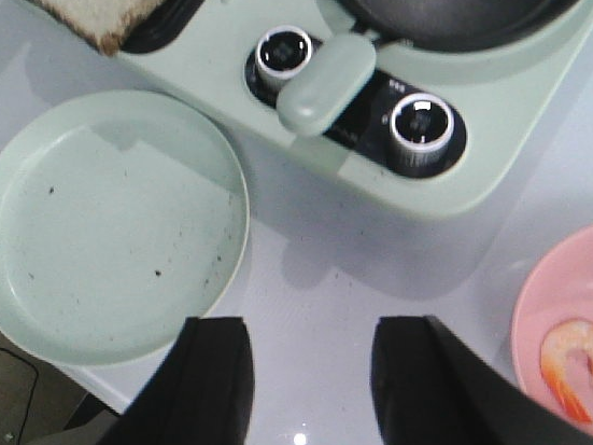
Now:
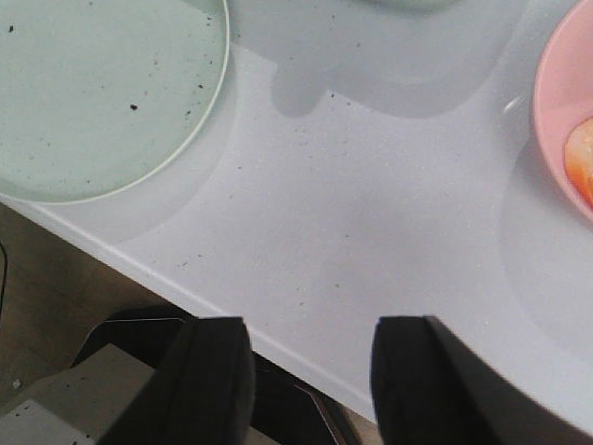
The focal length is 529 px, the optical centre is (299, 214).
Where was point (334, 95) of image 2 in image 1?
[338, 274]
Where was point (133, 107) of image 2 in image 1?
[158, 272]
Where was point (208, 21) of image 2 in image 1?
[229, 199]
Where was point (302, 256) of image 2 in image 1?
[303, 427]
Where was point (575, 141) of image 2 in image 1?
[550, 344]
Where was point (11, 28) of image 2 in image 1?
[51, 190]
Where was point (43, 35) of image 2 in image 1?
[81, 197]
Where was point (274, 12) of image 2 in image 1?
[288, 193]
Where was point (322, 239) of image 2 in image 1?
[321, 412]
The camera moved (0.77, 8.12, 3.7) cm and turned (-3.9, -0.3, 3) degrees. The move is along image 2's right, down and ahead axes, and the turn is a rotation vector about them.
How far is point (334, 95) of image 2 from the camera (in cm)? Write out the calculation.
Match in image 1: (338, 274)
Lens distortion: small
Corrected for the turn = (338, 274) rotated by (3.9, 0.3, -3) degrees = (343, 236)
Parallax in y = 236 - 95 = 141 px
Pixels from centre = 236 - 214 = 22 px
Depth = (focal length · move down - pixels from centre · move ahead) / parallax = (529 · 8.12 - 22 · 3.7) / 141 = (4295.48 - 81.4) / 141 = 4214.08 / 141 = 29.9 cm
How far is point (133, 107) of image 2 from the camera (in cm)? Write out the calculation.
Match in image 1: (158, 272)
Lens distortion: small
Corrected for the turn = (158, 272) rotated by (3.9, 0.3, -3) degrees = (164, 243)
Parallax in y = 243 - 107 = 136 px
Pixels from centre = 243 - 214 = 29 px
Depth = (focal length · move down - pixels from centre · move ahead) / parallax = (529 · 8.12 - 29 · 3.7) / 136 = (4295.48 - 107.3) / 136 = 4188.18 / 136 = 30.8 cm
